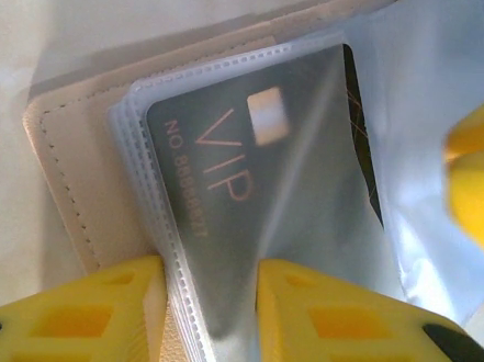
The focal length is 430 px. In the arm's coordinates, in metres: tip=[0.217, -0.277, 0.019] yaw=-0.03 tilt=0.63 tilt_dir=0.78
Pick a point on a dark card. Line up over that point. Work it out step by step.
Dark card: at (223, 183)
Going straight down, the gripper lands at: (209, 279)
Offset right in the picture ≈ 0.002 m
Offset up in the picture ≈ 0.021 m
Picture right, in the arm's axes = (cos(yaw), sin(yaw)) = (cos(-0.03), sin(-0.03)) = (1.000, -0.030)
Picture up, in the arm's axes = (-sin(yaw), cos(yaw)) = (0.030, 1.000)
Move = offset right × picture right + offset up × picture up = 0.002 × (1.000, -0.030) + 0.021 × (0.030, 1.000) = (0.003, 0.021) m
New position = tip + move = (0.217, -0.277) + (0.003, 0.021) = (0.220, -0.256) m
Length of the move = √(0.003² + 0.021²) = 0.021 m
Lined up before moving (within 0.02 m)? 0.021 ≥ 0.02, so no
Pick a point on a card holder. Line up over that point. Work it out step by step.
Card holder: at (66, 173)
Going straight down, the gripper lands at: (209, 279)
Offset right in the picture ≈ -0.029 m
Offset up in the picture ≈ 0.023 m
Picture right, in the arm's axes = (cos(yaw), sin(yaw)) = (cos(-0.03), sin(-0.03)) = (1.000, -0.030)
Picture up, in the arm's axes = (-sin(yaw), cos(yaw)) = (0.030, 1.000)
Move = offset right × picture right + offset up × picture up = -0.029 × (1.000, -0.030) + 0.023 × (0.030, 1.000) = (-0.028, 0.024) m
New position = tip + move = (0.217, -0.277) + (-0.028, 0.024) = (0.189, -0.253) m
Length of the move = √((-0.028)² + 0.024²) = 0.037 m
Lined up before moving (within 0.02 m)? 0.037 ≥ 0.02, so no
